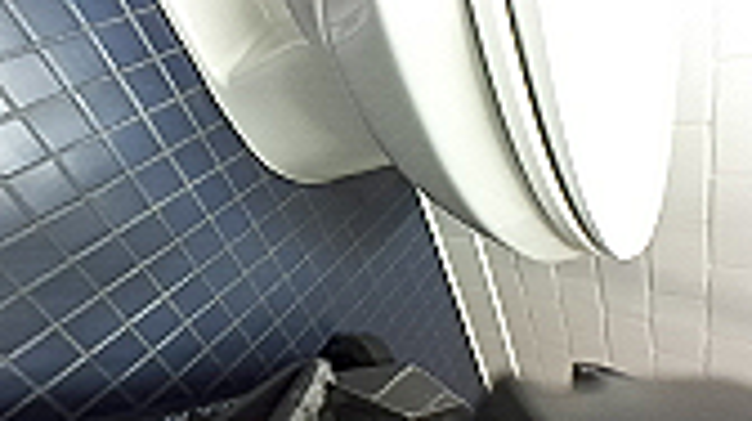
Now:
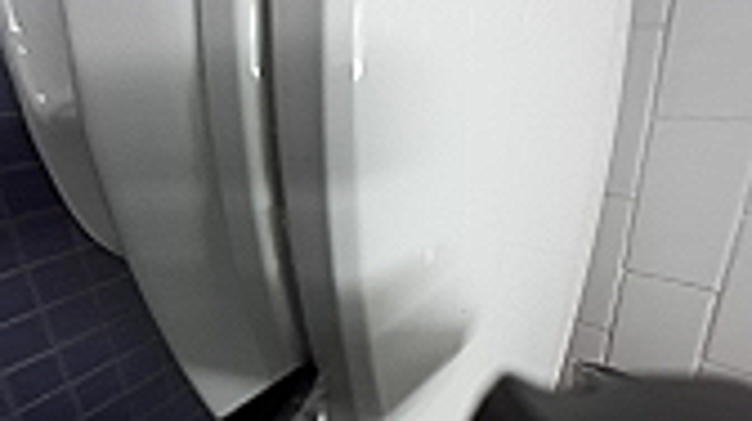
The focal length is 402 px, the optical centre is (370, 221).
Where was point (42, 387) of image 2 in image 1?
[271, 280]
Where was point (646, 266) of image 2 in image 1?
[733, 53]
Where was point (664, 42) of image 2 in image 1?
out of view
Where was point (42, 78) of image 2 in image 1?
[212, 53]
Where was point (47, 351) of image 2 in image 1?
[266, 255]
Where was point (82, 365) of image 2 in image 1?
[288, 263]
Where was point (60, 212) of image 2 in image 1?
[245, 154]
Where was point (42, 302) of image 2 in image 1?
[254, 221]
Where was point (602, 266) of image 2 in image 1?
[689, 68]
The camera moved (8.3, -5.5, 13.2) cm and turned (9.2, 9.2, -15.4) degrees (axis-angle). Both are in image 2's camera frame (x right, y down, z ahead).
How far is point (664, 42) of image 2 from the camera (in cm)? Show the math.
Same point in image 1: out of view, so can't triangulate
Estimated depth: about 37.0 cm
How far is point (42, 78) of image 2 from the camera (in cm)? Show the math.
Same point in image 1: (212, 53)
Lens distortion: small
Without the rotation = (212, 53) rotated by (-9.2, -9.2, 15.4) degrees = (189, 72)
Parallax in x = 189 - 42 = 147 px
Pixels from centre = 189 - 370 = -181 px
Depth = (focal length * move right - pixels from centre * move ahead) / parallax = (402 * 8.3 - (-181) * 13.2) / 147 = (3336.6 - (-2389.2)) / 147 = 5725.8 / 147 = 39.0 cm
